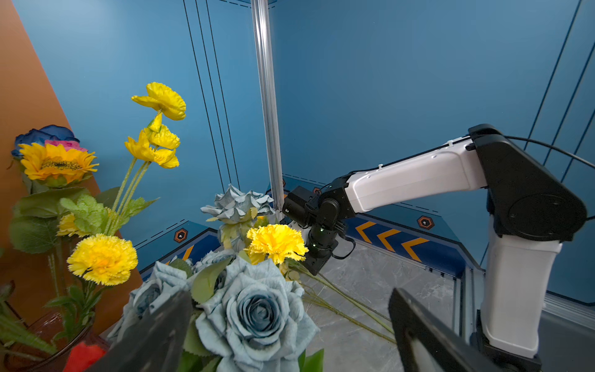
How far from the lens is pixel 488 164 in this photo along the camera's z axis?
0.817 ft

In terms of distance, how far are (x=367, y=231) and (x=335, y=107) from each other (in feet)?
1.467

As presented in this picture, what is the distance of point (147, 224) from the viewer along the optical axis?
595 mm

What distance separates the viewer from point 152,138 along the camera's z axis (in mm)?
300

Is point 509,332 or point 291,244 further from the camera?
point 509,332

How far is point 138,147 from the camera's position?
0.868 ft

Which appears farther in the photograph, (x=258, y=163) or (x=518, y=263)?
(x=258, y=163)

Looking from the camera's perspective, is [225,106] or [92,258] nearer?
[92,258]

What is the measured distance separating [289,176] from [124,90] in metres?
0.621

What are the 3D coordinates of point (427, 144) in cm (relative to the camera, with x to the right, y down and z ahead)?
(37.6, -9.7, 57.4)

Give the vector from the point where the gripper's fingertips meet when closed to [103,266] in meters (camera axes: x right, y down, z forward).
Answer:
(-0.235, 0.049, 0.165)

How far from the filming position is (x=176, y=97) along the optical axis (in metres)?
0.324

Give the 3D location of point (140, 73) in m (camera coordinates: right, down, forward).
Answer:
(-0.373, -0.253, 0.515)

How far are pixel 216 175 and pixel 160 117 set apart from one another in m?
0.455

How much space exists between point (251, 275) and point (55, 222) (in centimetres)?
35.2

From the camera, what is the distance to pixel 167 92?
1.031 feet

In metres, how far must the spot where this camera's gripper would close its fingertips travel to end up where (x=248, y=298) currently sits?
0.088

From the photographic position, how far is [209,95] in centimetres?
66.6

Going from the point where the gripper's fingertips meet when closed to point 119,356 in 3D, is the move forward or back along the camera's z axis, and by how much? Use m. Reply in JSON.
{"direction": "back", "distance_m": 0.036}

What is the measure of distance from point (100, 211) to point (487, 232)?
86.0 cm

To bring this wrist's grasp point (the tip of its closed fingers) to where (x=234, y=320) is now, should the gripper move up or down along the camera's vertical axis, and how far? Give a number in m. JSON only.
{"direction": "down", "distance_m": 0.044}

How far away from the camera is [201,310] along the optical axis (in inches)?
6.70

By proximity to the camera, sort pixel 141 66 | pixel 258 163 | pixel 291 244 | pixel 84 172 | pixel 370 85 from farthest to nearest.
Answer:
pixel 258 163 > pixel 370 85 > pixel 141 66 > pixel 84 172 > pixel 291 244

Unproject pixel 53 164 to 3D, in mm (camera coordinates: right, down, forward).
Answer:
(-339, -24, 295)

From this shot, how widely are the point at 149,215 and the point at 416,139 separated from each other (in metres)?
0.784

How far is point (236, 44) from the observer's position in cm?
70.6

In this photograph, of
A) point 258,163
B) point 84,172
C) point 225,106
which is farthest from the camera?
point 258,163
